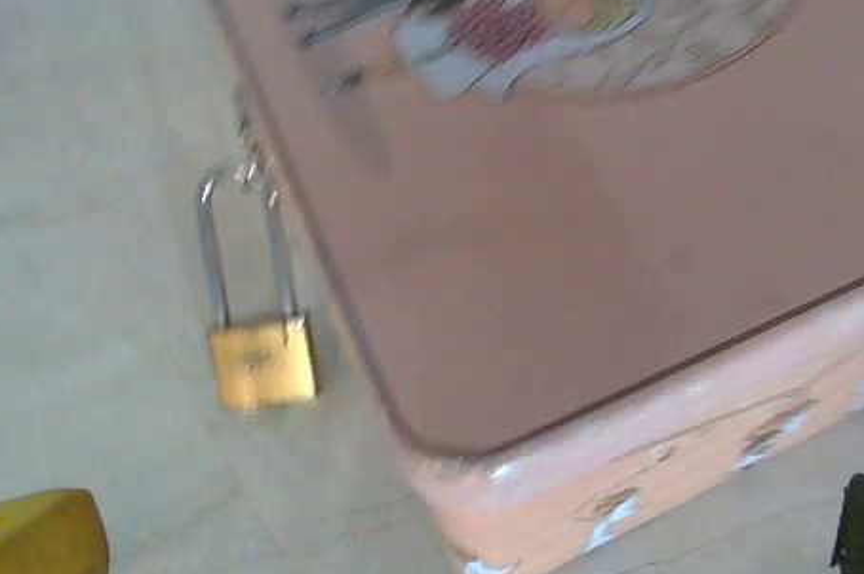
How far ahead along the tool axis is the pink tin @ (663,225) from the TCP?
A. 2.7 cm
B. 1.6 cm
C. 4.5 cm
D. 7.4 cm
D. 7.4 cm
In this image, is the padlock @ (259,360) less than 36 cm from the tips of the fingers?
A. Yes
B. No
A. Yes
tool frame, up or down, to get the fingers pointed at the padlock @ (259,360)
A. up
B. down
B. down
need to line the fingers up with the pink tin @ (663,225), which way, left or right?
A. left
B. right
B. right
